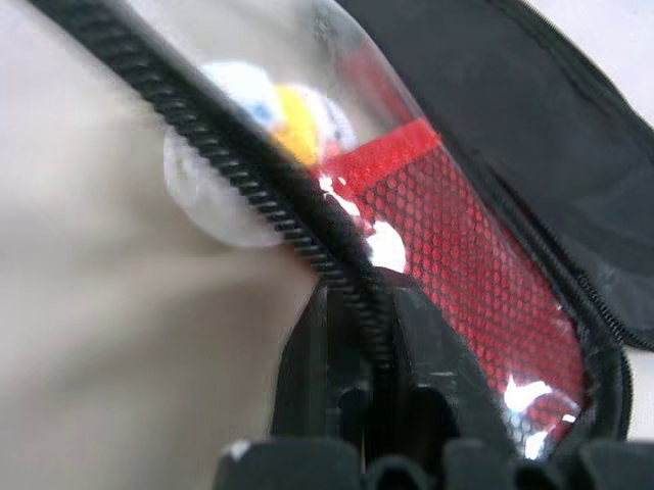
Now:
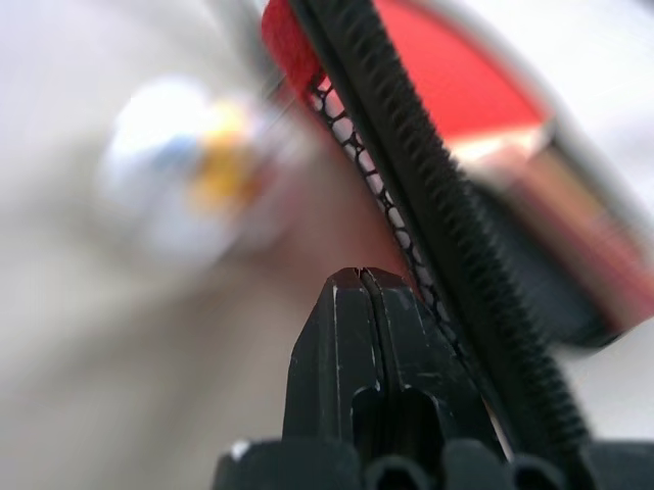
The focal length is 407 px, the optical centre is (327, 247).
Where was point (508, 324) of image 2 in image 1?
on the gripper
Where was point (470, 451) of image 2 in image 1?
on the gripper
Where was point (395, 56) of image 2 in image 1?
moved
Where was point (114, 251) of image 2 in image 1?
[161, 237]
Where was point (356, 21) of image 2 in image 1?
moved
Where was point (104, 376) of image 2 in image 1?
[156, 378]
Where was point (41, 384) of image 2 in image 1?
[87, 388]
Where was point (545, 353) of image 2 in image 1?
on the gripper
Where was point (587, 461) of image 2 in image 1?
on the gripper
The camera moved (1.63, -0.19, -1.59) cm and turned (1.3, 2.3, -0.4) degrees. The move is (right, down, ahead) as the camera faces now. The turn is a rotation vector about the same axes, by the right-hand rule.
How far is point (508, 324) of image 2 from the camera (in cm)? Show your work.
Same point in image 1: it moves with the camera, so can't triangulate
Estimated depth ≈ 7.1 cm
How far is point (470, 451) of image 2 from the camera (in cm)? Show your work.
Same point in image 1: it moves with the camera, so can't triangulate
Estimated depth ≈ 5.3 cm
